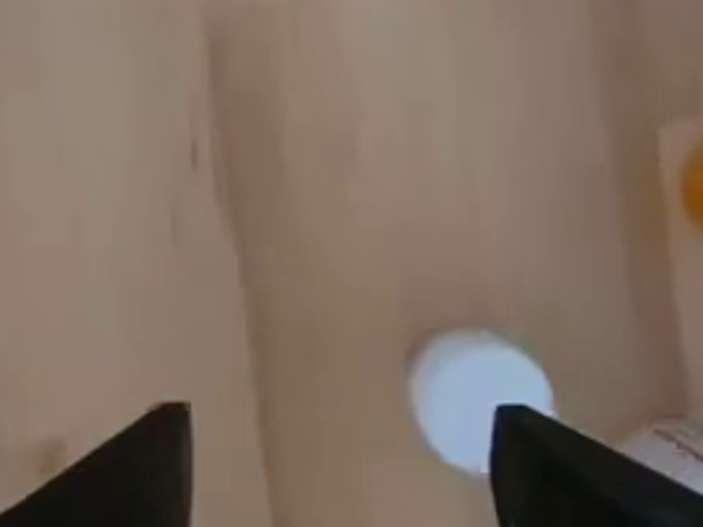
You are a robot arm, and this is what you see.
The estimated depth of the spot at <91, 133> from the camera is 29 cm.
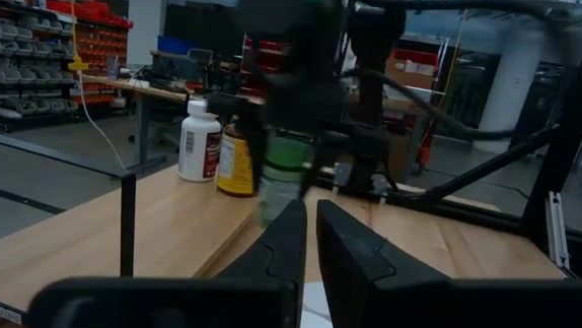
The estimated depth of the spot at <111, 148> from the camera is 315 cm.
